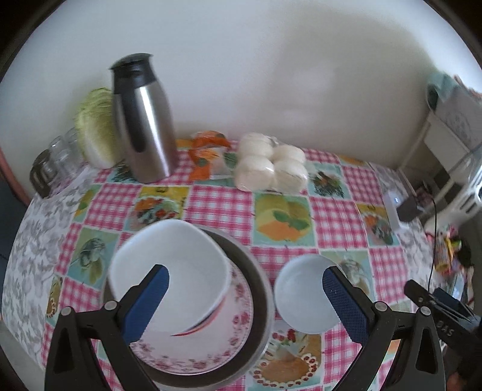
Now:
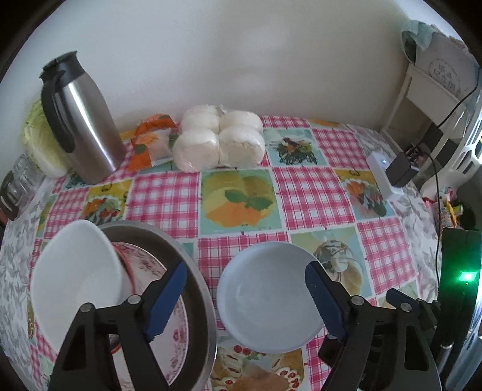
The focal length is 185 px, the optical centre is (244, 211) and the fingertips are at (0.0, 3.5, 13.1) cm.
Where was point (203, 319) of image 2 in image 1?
[263, 309]
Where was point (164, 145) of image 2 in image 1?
[223, 162]
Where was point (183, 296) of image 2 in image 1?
[250, 289]
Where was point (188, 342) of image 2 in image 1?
[251, 324]
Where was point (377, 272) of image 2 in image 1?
[380, 288]
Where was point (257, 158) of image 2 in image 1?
[300, 188]
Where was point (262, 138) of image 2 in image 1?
[306, 172]
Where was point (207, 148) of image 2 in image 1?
[266, 175]
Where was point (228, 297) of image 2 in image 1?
[280, 293]
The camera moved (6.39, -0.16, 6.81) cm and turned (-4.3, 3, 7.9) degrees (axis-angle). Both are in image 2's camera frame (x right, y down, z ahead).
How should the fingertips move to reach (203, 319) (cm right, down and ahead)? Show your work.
Match in image 1: (263, 309)
Lens distortion: too large to triangulate
Depth by eye ≈ 14.0 cm
Right of the camera ≈ -3.5 cm
Down from the camera ≈ 9.6 cm
Offset = (right, down, depth) − fingertips = (-3.5, 9.6, 14.0) − (0.0, 3.5, 13.1) = (-3.5, 6.1, 0.9) cm
If I closed now, would that point be between the fingertips? no
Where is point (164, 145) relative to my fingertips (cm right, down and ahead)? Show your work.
Match in image 1: (223, 162)
Lens distortion: too large to triangulate
Depth by eye ≈ 28.8 cm
Right of the camera ≈ -13.9 cm
Down from the camera ≈ -11.6 cm
Offset = (right, down, depth) − fingertips = (-13.9, -11.6, 28.8) − (0.0, 3.5, 13.1) = (-13.9, -15.1, 15.7) cm
If I closed now, would that point be between the fingertips? no
